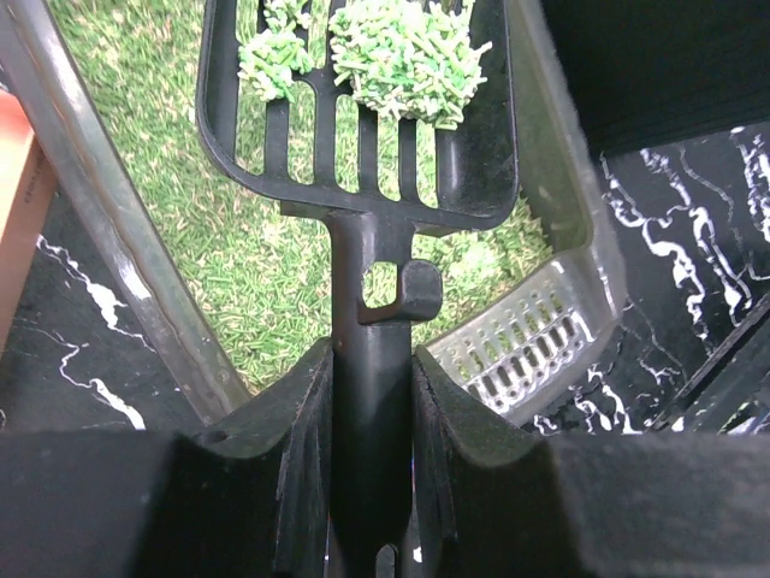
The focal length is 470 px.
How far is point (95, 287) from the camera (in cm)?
27.5
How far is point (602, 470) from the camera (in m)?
0.03
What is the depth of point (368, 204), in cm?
12.5
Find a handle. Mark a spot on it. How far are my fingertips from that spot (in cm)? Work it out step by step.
Where the fingertips would meet: at (370, 352), depth ≈ 14.9 cm
Handle: at (369, 505), depth ≈ 11.3 cm
Ahead = object depth - fingertip depth = 11.3 - 14.9 = -3.6 cm
Right of the fingertips ≈ 0.0 cm
Down from the fingertips ≈ 3.2 cm
Straight-line distance = √(ahead² + right² + down²) = √((-3.6)² + 0.0² + 3.2²) = 4.8 cm
